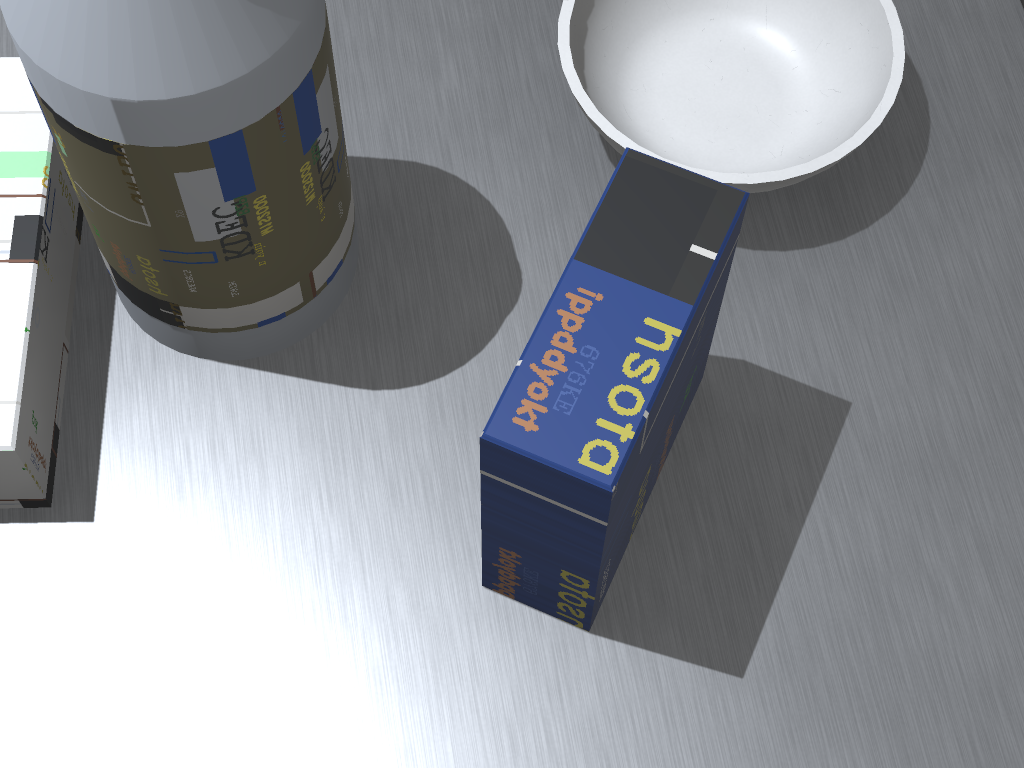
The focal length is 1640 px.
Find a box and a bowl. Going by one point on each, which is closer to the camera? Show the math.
Box: at (604, 386), depth ≈ 31.4 cm
Bowl: at (734, 81), depth ≈ 44.7 cm
Depths: 31.4 < 44.7
Closer: box
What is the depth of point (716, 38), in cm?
45.4
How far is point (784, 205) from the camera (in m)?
0.435
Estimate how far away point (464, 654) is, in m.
0.379
